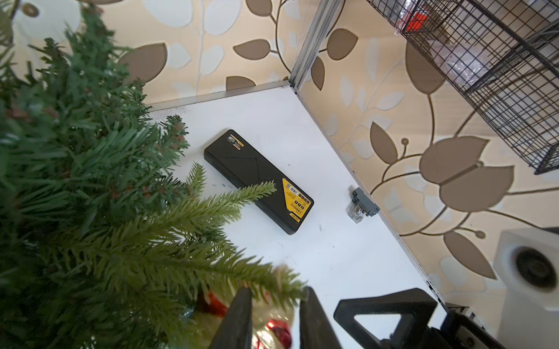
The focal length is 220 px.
The distance from the camera to the surface at <260, 28> exceeds that to the surface at <107, 310> by 39.5 cm.
The distance between the lens and the surface at <429, 1> is 28.6 cm.
The vector from the surface at <381, 191> to the surface at <107, 310> has a length of 62.1 cm.
Along the camera's viewing axis, the surface at <241, 160> is 46.9 cm out.
From the viewpoint of this photo, the surface at <123, 233> is 12.1 cm away.
Looking through the camera, the surface at <66, 17> is about 32.7 cm away.
Seen from the camera, the surface at <381, 191> lies at a depth of 61.1 cm.
